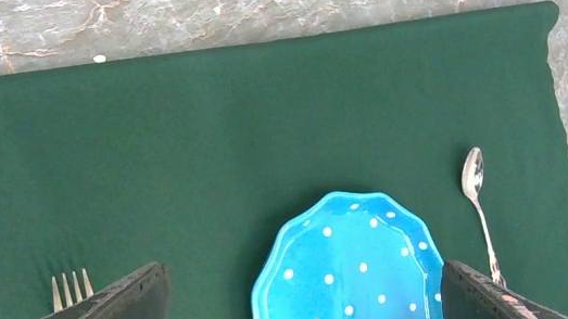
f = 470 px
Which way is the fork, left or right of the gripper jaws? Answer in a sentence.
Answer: Pretty sure it's left.
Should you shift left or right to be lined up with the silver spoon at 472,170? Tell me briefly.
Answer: Right for the silver spoon at 472,170.
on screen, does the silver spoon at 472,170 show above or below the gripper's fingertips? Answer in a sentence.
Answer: The silver spoon at 472,170 appears above the gripper's fingertips in the picture.
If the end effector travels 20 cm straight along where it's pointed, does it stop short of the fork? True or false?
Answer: False.
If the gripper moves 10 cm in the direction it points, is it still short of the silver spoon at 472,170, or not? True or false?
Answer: True.
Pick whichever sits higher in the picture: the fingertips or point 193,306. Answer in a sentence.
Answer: In the picture, the fingertips appear higher than point 193,306.
